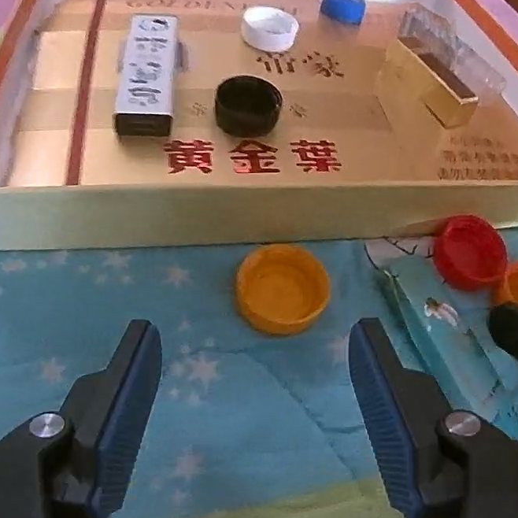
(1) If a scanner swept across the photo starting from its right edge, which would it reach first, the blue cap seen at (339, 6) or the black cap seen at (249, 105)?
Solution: The blue cap.
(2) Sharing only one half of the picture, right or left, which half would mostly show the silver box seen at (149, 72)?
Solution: Left.
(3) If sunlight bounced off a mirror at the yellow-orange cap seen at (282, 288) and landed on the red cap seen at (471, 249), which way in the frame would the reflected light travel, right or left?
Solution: Right.
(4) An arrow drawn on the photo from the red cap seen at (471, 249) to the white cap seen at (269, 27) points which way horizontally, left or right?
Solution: Left.
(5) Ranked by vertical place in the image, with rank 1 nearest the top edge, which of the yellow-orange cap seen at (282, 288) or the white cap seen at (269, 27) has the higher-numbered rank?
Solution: The yellow-orange cap.
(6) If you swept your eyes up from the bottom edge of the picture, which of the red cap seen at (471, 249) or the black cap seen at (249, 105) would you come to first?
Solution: The red cap.
